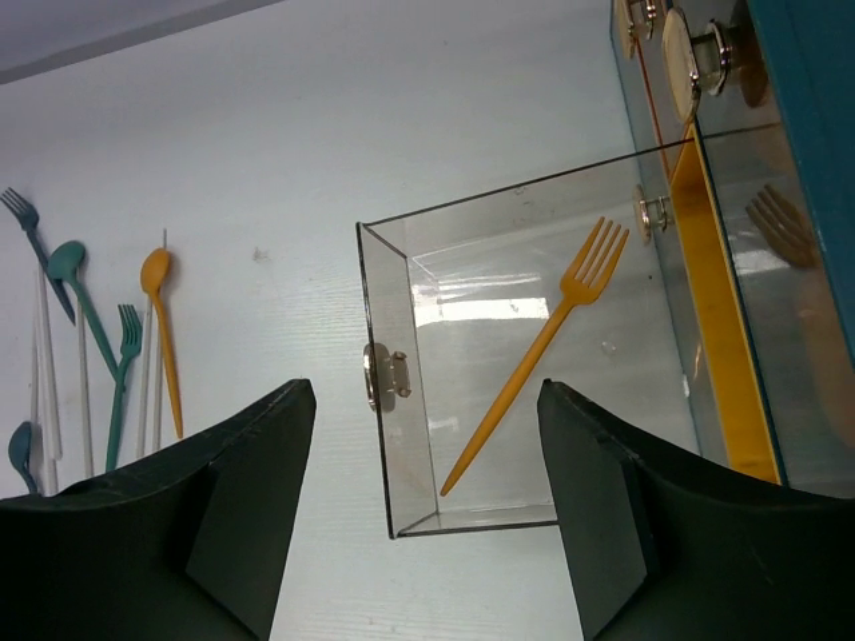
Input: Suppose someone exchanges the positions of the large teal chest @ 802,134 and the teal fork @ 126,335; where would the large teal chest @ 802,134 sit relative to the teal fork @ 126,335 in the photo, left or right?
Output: Left
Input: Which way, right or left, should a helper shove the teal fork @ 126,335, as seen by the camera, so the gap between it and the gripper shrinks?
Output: Right
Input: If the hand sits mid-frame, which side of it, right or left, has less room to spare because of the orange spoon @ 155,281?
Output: Left
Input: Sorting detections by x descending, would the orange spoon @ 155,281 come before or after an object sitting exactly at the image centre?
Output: After
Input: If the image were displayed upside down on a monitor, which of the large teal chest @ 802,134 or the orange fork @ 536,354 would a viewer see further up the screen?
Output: The orange fork
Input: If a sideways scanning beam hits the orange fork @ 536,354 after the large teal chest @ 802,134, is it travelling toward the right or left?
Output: Left
